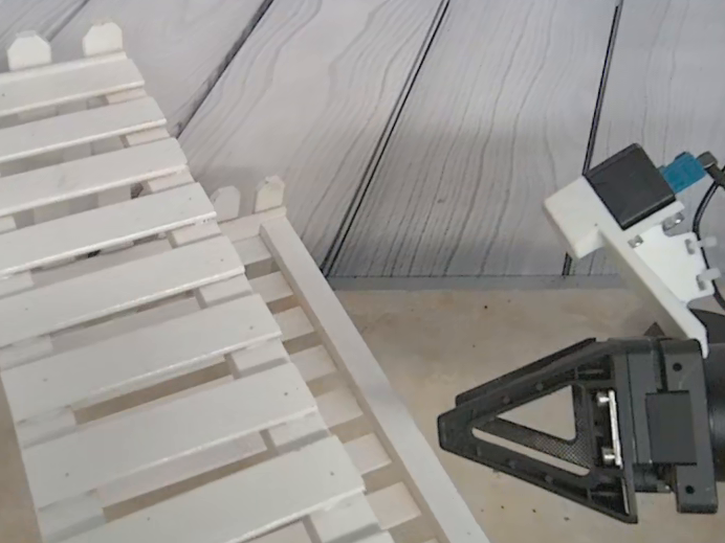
Operator: Pixel (477, 366) — depth? (Unit: cm)
Robot: 63.2
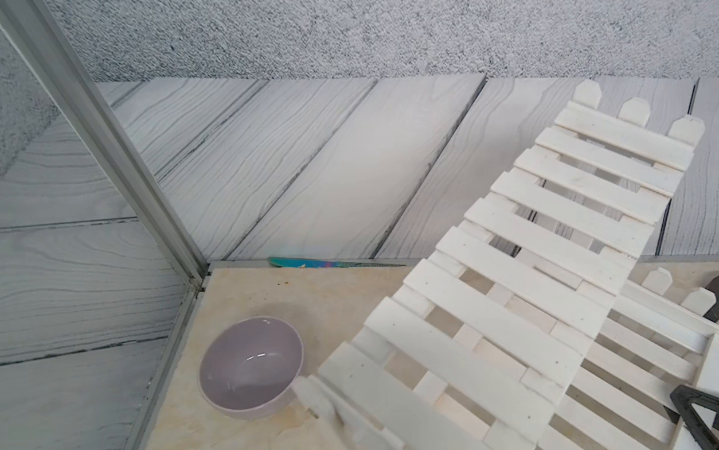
Operator: Pixel (121, 200) — depth? (Unit: cm)
Robot: 54.9
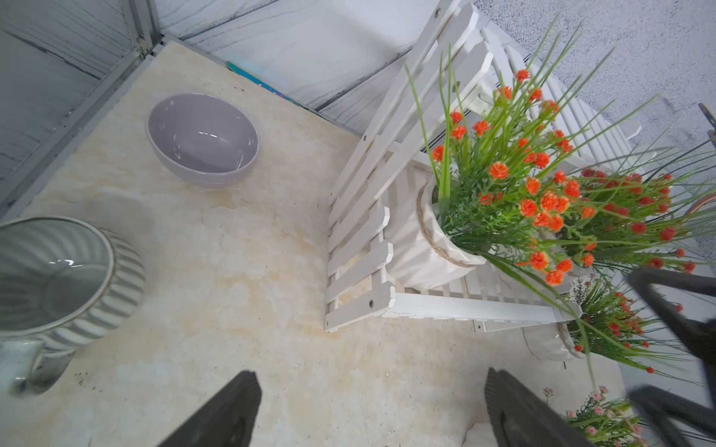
Operator: Pixel (213, 230) — depth? (Unit: cm)
Robot: 32.1
